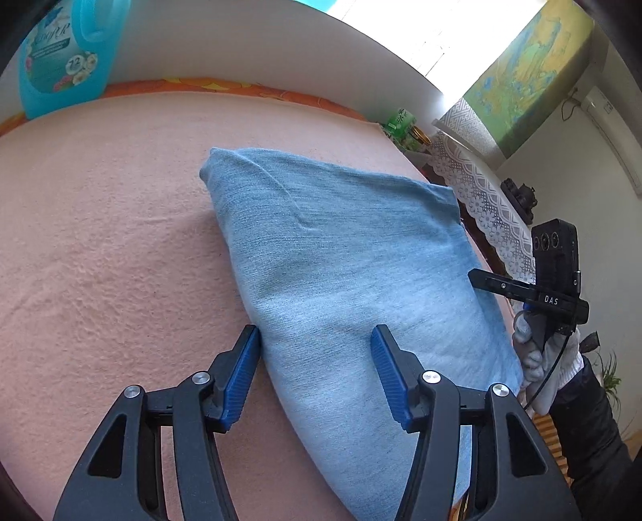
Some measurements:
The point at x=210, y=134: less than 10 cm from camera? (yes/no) no
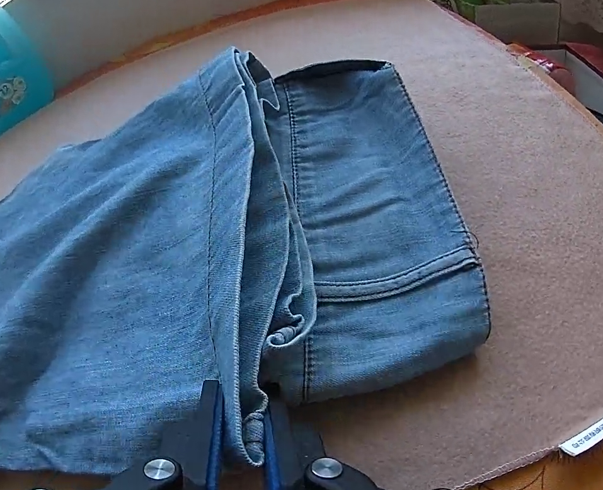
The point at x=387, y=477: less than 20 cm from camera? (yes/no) yes
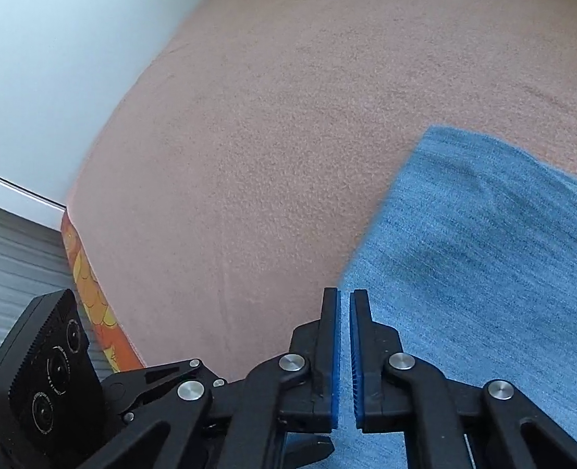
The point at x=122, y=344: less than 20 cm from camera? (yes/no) no
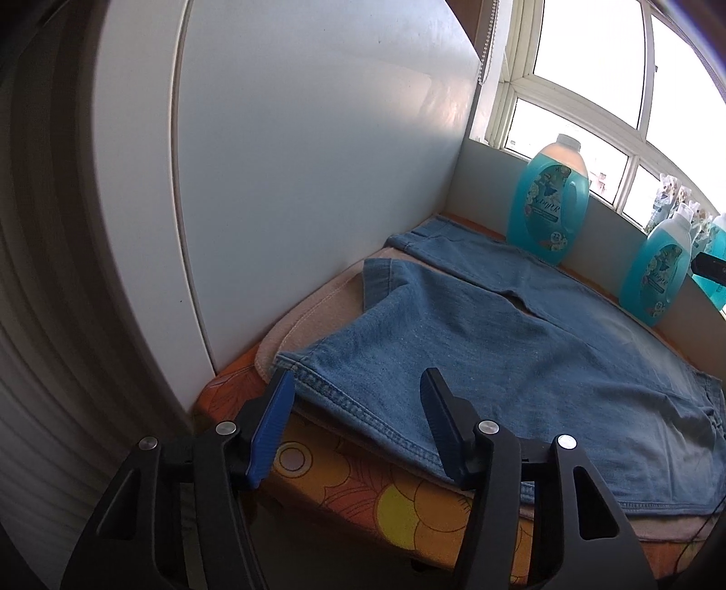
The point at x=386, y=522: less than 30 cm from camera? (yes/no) yes
